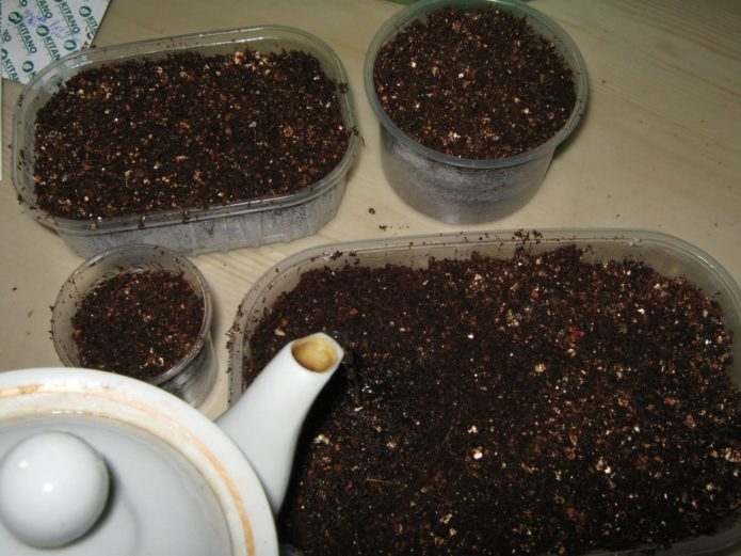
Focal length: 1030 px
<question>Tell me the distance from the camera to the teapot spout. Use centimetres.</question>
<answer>~37.0 centimetres</answer>
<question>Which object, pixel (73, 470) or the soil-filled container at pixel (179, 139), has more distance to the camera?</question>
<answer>The soil-filled container at pixel (179, 139)</answer>
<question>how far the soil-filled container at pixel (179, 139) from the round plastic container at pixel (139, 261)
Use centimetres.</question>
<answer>~6.5 centimetres</answer>
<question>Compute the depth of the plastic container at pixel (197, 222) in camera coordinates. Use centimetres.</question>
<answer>~49.4 centimetres</answer>
